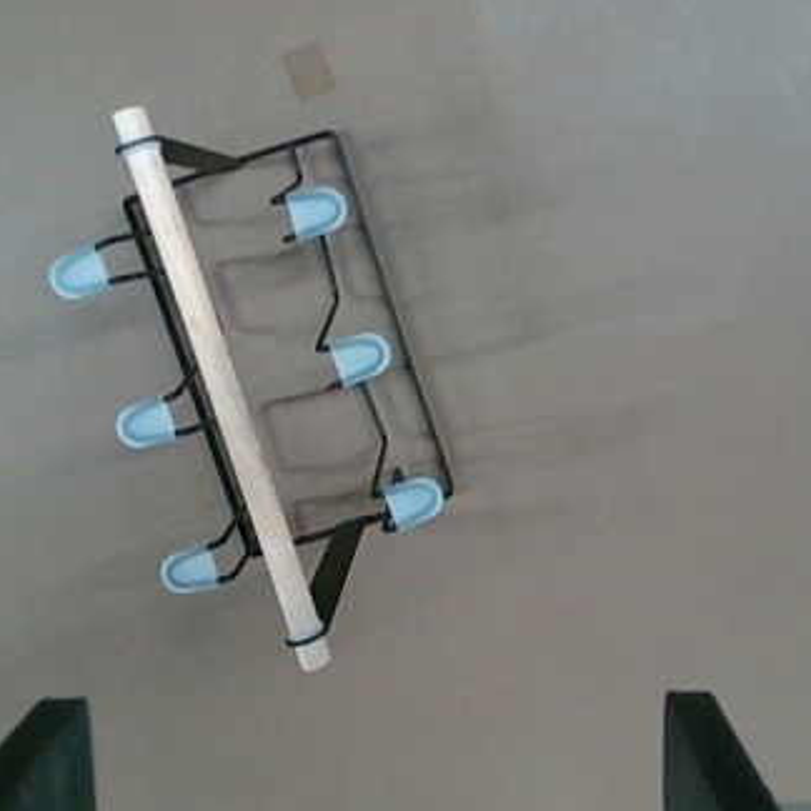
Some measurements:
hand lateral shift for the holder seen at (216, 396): left 84 millimeters
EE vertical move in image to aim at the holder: up
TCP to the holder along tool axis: 241 millimeters
